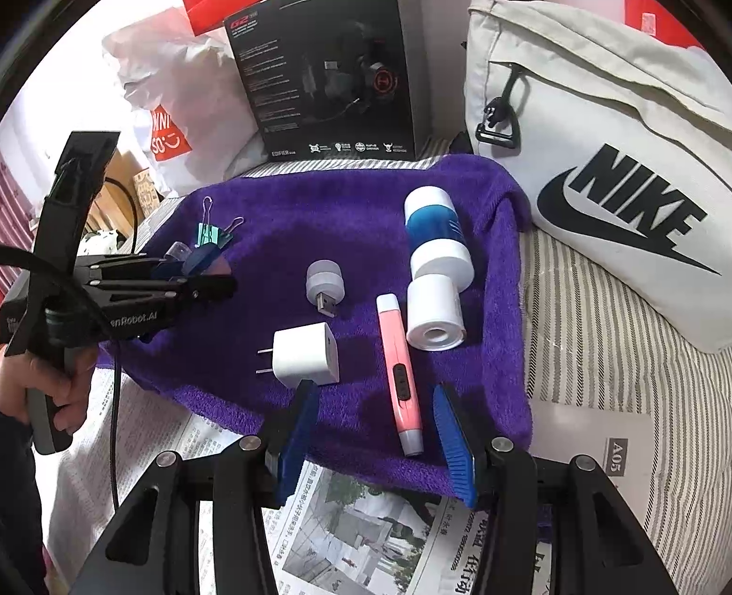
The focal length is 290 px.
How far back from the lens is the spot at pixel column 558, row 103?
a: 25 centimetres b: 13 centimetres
b
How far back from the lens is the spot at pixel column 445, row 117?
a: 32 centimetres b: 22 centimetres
a
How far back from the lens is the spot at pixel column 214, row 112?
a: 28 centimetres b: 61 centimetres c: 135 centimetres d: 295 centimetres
a
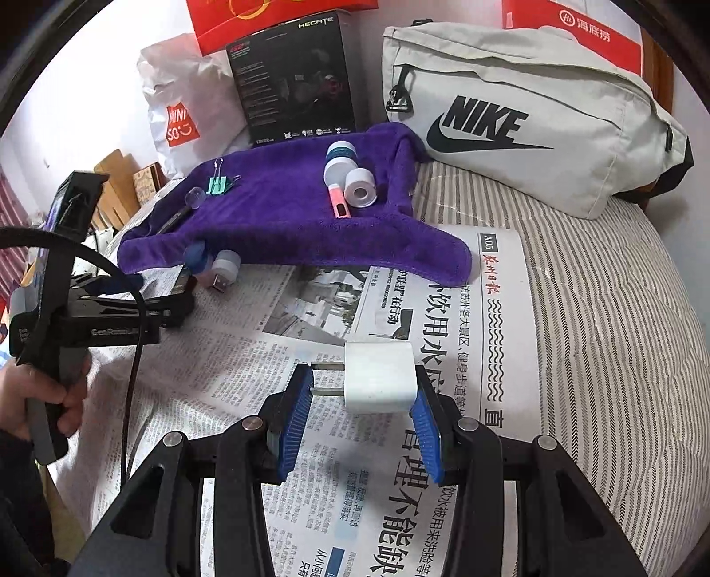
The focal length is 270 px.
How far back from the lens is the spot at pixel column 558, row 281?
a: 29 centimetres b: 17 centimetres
b
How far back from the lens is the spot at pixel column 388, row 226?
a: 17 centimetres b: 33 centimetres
a
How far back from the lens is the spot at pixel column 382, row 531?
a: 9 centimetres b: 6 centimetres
a
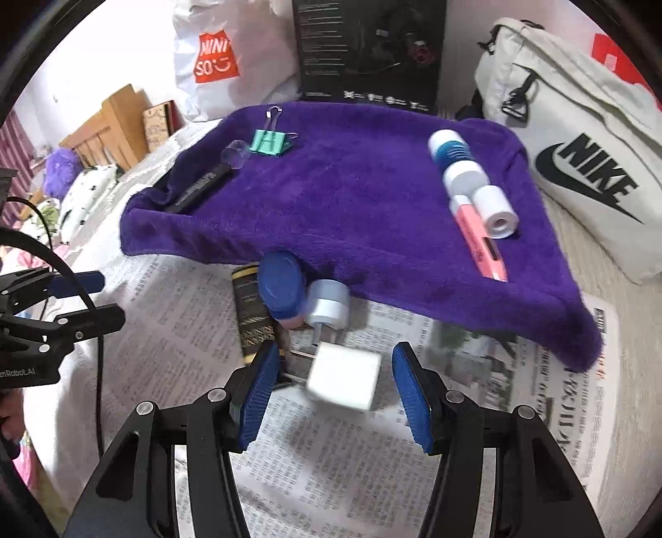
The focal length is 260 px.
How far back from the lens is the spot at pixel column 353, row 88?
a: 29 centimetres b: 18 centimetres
a
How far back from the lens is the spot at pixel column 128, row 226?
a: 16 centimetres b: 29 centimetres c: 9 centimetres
a
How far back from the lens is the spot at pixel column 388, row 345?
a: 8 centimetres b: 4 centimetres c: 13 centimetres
c
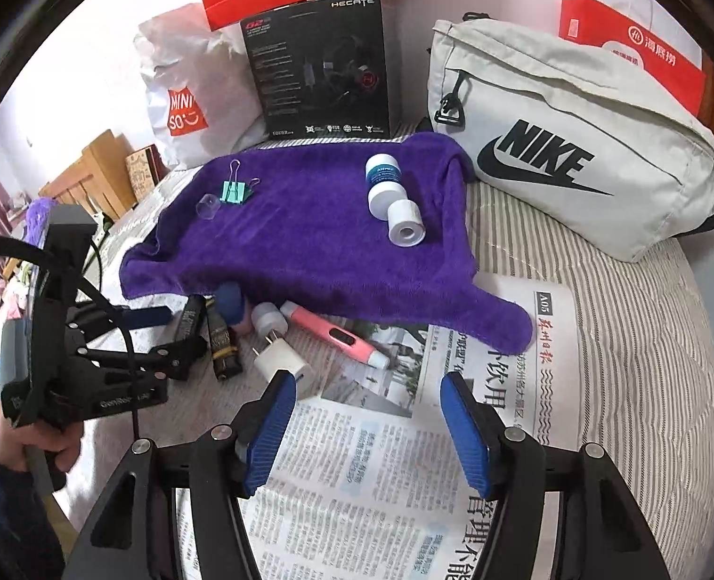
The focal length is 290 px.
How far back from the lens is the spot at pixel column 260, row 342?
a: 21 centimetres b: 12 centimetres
a
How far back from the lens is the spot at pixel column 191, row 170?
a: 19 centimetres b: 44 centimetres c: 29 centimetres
b
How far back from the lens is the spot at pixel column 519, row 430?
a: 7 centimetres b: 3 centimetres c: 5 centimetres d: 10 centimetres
a
